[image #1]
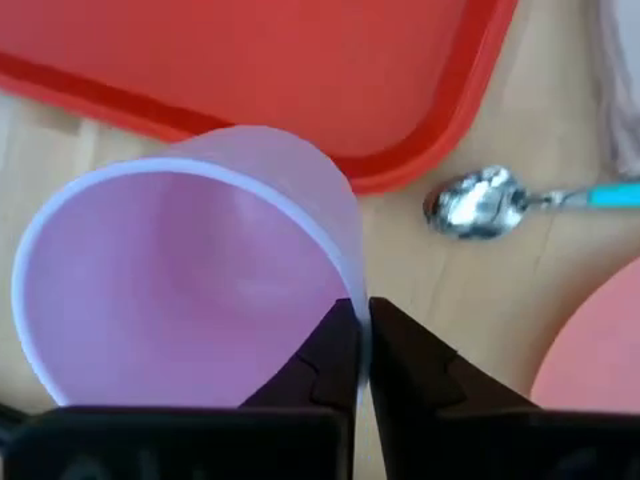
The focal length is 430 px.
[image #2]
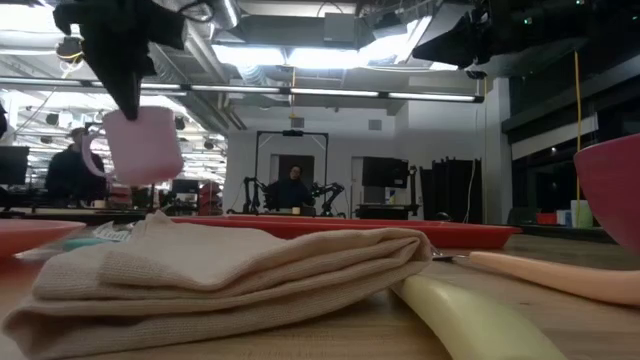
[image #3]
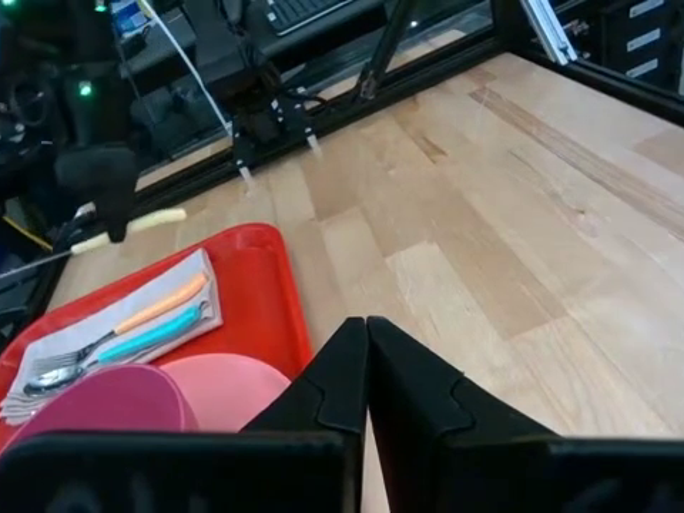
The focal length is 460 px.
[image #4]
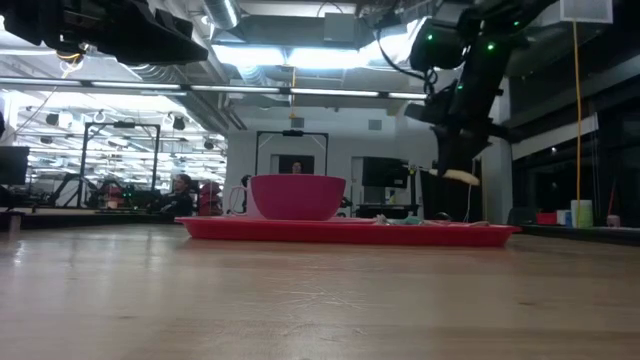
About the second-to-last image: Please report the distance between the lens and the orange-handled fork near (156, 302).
18.5in
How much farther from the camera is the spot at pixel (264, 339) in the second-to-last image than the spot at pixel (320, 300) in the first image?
9.8in
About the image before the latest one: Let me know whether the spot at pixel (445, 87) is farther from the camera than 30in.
No
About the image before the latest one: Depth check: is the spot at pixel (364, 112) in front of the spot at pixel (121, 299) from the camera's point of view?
No
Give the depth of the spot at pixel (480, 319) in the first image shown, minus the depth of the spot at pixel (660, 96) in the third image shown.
-8.2in
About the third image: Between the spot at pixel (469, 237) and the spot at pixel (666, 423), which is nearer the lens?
The spot at pixel (666, 423)
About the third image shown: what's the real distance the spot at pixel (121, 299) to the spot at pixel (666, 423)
19.1in
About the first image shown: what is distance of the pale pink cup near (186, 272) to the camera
5.8in
